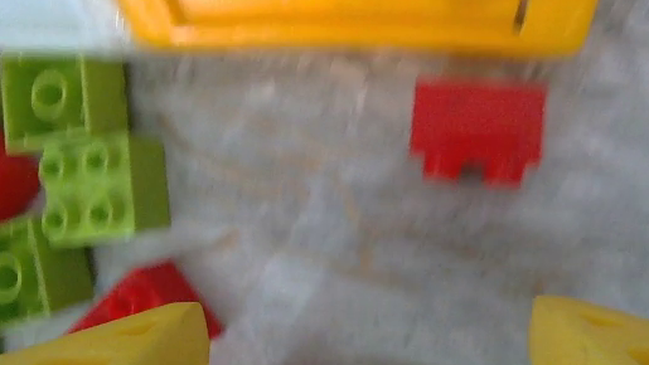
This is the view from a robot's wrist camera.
How far laterally do the gripper fingers have to travel to be aligned with the green bricks seen at (85, 176)? Measure in inches.
left 3.4 inches

How much further along its pointing direction must the tool tip go to reach the level of the green bricks seen at (85, 176)? Measure in inches.
2.5 inches

